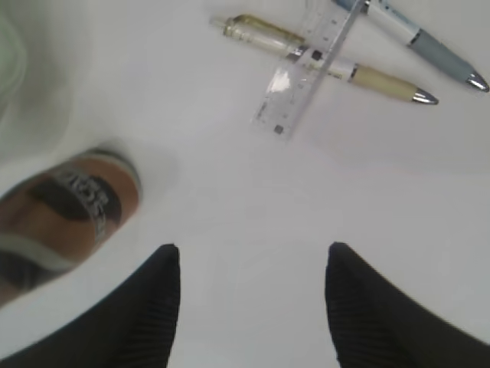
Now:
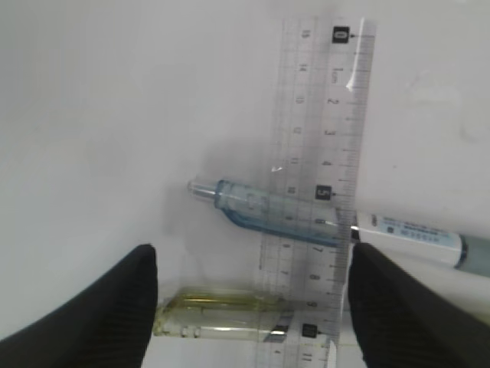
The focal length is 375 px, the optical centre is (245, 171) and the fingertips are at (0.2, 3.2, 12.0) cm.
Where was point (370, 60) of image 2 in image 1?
out of view
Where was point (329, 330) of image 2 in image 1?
[327, 58]
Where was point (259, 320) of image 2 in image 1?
[288, 44]
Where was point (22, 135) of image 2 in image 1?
out of view
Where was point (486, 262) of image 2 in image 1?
[424, 46]
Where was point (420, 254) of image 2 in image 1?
[393, 31]
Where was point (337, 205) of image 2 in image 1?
out of view
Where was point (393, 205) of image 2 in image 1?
out of view
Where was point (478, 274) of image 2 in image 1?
[419, 54]
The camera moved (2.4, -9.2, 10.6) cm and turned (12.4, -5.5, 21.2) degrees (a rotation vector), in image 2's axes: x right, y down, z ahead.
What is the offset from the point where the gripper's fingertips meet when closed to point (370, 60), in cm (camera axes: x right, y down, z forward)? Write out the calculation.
In image 1: out of view, so can't triangulate
Estimated depth ~ 12.4 cm
Right of the camera = (x - centre x) * depth / focal length = (370 - 245) * 12.4 / 375 = 4.1 cm
Down from the camera = (y - centre y) * depth / focal length = (60 - 171) * 12.4 / 375 = -3.7 cm
From the fingertips = (right, down, depth) - fingertips = (4.1, -3.7, 12.4) - (0.2, 3.2, 12.0) = (3.9, -6.9, 0.4) cm
Between the fingers? no
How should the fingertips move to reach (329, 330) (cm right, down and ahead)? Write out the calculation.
In image 1: (327, 58)
Lens distortion: small
Corrected for the turn = (327, 58) rotated by (-12.4, 5.5, -21.2) degrees = (329, 112)
Disparity in y = 112 - 330 = -218 px
Pixels from centre = 112 - 171 = -59 px
Depth = (focal length * move down - pixels from centre * move ahead) / disparity = (375 * (-9.2) - (-59) * 10.6) / (-218) = (-3450 - (-625.4)) / (-218) = -2824.6 / (-218) = 13.0 cm
Right of the camera = (x - centre x) * depth / focal length = (329 - 245) * 13.0 / 375 = 2.9 cm
Down from the camera = (y - centre y) * depth / focal length = (330 - 171) * 13.0 / 375 = 5.5 cm
From the fingertips = (right, down, depth) - fingertips = (2.9, 5.5, 13.0) - (0.2, 3.2, 12.0) = (2.7, 2.3, 1.0) cm
Between the fingers? no
